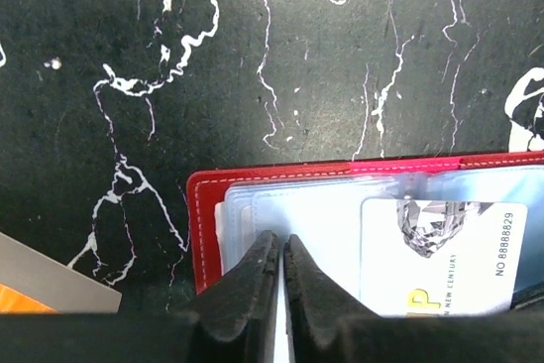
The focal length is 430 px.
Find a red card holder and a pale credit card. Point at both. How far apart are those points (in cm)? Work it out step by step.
Red card holder: at (210, 182), depth ≈ 15.0 cm
Pale credit card: at (440, 247), depth ≈ 15.3 cm
Offset across the image ≈ 8.5 cm
Depth offset = 15.3 − 15.0 = 0.3 cm
Total distance = √(offset across the image² + depth offset²) = √(8.5² + 0.3²) = 8.5 cm
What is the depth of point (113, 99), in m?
0.133
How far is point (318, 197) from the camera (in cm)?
15.5
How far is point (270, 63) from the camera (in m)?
0.138
